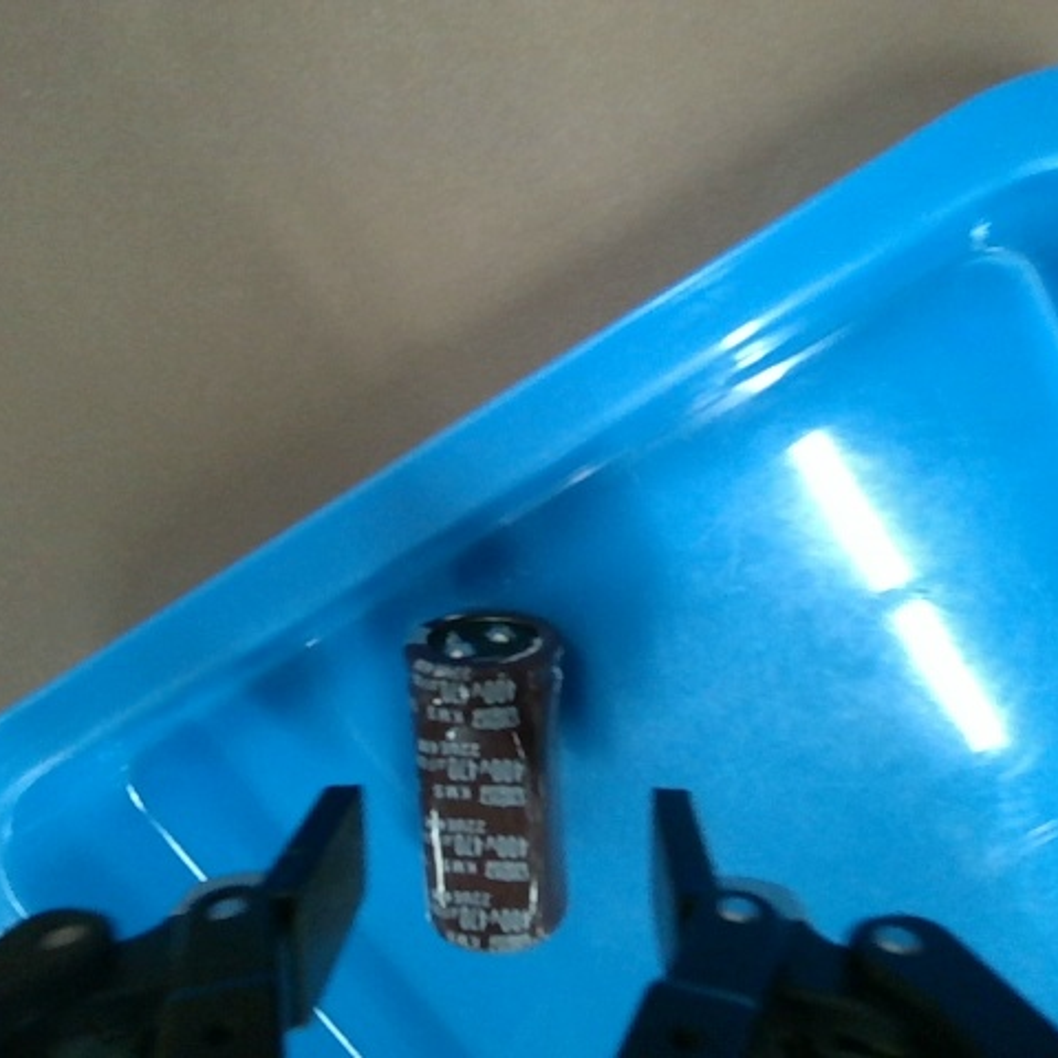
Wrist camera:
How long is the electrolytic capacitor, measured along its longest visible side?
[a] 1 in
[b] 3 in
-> b
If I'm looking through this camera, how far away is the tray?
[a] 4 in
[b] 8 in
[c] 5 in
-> c
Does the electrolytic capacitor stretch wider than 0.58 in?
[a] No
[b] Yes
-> b
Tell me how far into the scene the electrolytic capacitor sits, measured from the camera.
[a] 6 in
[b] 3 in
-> a
